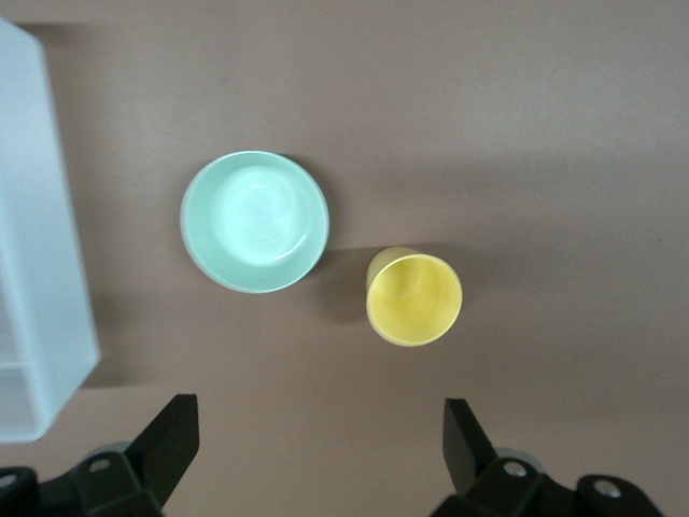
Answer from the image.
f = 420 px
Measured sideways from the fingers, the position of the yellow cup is 7 centimeters right.
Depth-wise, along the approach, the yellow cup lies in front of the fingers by 25 centimeters.
